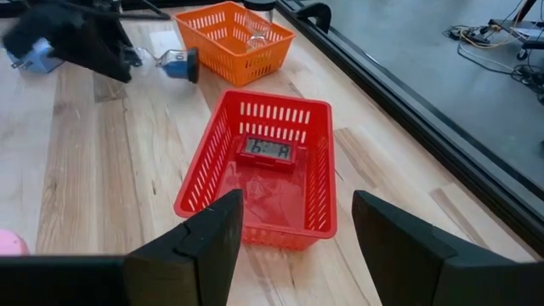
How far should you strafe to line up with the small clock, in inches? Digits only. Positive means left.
+0.7
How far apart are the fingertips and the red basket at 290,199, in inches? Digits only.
6.3
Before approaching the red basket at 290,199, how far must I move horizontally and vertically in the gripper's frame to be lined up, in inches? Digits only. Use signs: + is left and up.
(-0.2, -3.1)
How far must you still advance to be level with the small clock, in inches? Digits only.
7.0
